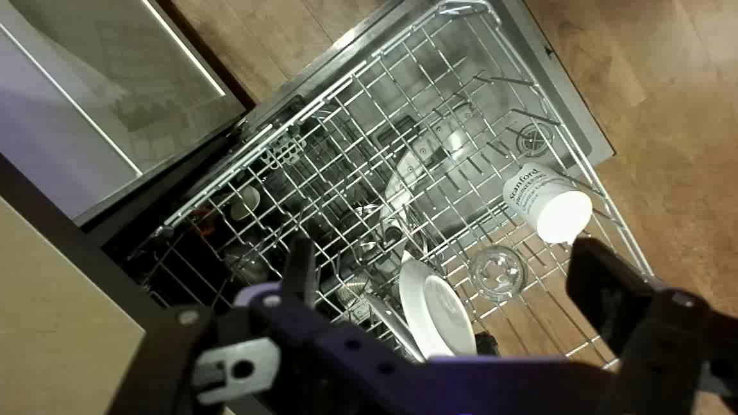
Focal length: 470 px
Estimate the real-world distance between the spot at (446, 113) and the spot at (441, 111). Report lengths in cm.
1.3 cm or so.
At what distance from the camera does the spot at (529, 63) appear, in cm?
Around 101.4 cm.
Estimate the camera's range to the spot at (446, 113). Report lengths in cm.
It's 107.3 cm away.
Let me know the depth of the spot at (441, 111). Report lengths in cm.
Roughly 107.7 cm from the viewpoint.
Along the viewing direction, how far away is the spot at (322, 141), in cm?
111.2 cm.
How far is the spot at (524, 52) from me, looking through this camera, in cm?
100.6 cm.
Is the spot at (56, 291) or is the spot at (663, 246) the farther one from the camera?
That would be the spot at (663, 246).
Straight-line distance, the spot at (529, 63) to the spot at (663, 246), in cm?
About 77.3 cm apart.
